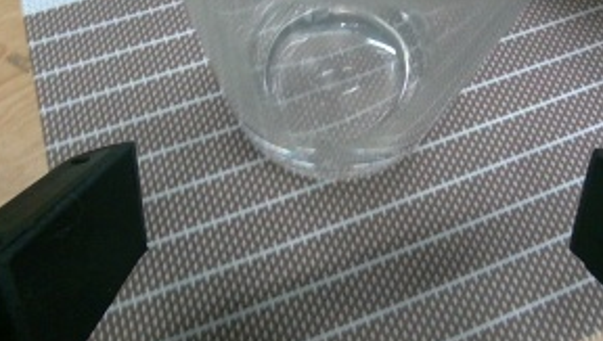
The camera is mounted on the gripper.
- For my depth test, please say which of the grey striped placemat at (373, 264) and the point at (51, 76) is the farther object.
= point at (51, 76)
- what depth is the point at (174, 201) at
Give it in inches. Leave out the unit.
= 5.1
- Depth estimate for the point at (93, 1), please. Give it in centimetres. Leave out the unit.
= 15.3
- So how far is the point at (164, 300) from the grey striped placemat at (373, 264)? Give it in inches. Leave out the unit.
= 2.2
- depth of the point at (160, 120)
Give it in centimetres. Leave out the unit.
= 13.9
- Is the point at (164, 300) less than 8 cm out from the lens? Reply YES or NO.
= NO
